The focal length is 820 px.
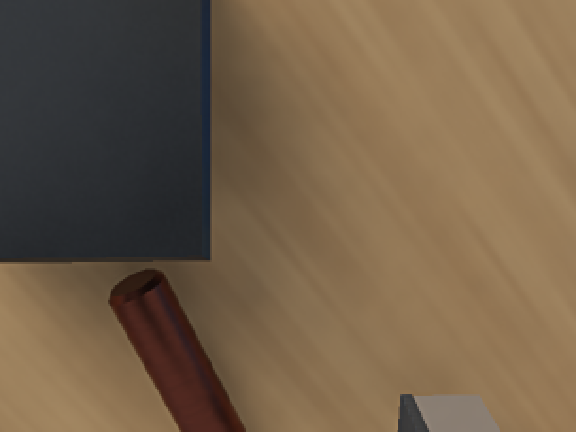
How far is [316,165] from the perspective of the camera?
15.2cm

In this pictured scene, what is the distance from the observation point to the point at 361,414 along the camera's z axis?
0.169 metres

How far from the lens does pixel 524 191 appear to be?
15.8 cm

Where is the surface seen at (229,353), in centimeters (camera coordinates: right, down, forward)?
(-1.2, 2.7, 16.1)

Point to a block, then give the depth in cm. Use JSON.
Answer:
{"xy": [59, 106], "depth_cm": 11.4}

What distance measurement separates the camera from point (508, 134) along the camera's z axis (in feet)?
0.508

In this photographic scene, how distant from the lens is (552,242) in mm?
162

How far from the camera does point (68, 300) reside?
6.06 inches

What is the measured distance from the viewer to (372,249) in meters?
0.158

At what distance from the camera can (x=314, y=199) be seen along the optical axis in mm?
154
